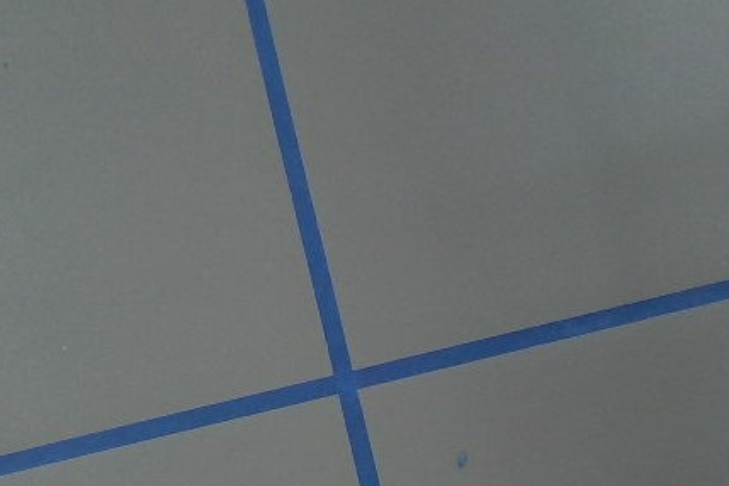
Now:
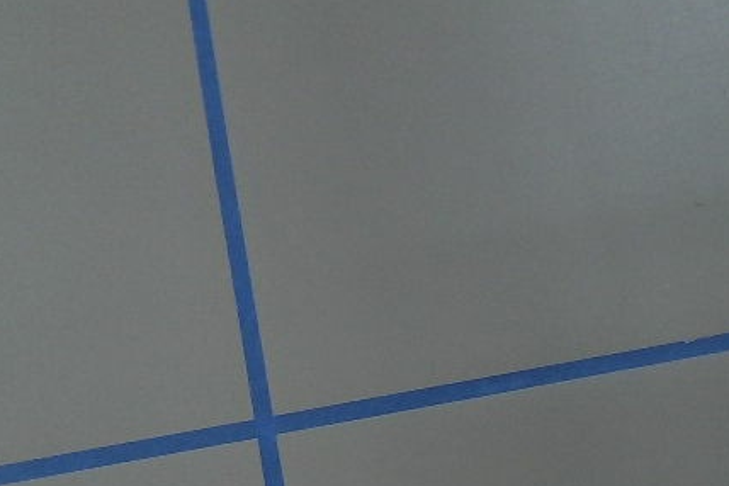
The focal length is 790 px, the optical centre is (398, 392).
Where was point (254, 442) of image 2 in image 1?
[335, 398]
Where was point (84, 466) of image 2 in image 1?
[166, 432]
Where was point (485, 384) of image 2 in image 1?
[570, 325]
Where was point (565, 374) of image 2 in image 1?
[654, 309]
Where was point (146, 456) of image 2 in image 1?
[228, 418]
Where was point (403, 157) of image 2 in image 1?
[470, 92]
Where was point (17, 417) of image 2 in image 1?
[96, 386]
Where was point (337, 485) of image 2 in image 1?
[423, 437]
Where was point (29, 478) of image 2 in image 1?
[113, 447]
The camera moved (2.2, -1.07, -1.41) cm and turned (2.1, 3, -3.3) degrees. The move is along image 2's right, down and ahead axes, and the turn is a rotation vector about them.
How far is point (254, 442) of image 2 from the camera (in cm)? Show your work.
Match in image 1: (335, 398)
Lens distortion: small
With the camera's turn undone = (335, 398) rotated by (-2.1, -3, 3.3) degrees = (292, 422)
Parallax in x = 292 − 254 = 38 px
Pixels from centre = 292 − 398 = -106 px
Depth = (focal length × move right − pixels from centre × move ahead) / parallax = (790 × 2.2 − (-106) × (-1.41)) / 38 = (1738 − 149.46) / 38 = 1588.54 / 38 = 41.8 cm
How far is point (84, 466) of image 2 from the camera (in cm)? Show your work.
Match in image 1: (166, 432)
Lens distortion: small
With the camera's turn undone = (166, 432) rotated by (-2.1, -3, 3.3) degrees = (117, 447)
Parallax in x = 117 − 84 = 33 px
Pixels from centre = 117 − 398 = -281 px
Depth = (focal length × move right − pixels from centre × move ahead) / parallax = (790 × 2.2 − (-281) × (-1.41)) / 33 = (1738 − 396.21) / 33 = 1341.79 / 33 = 40.7 cm
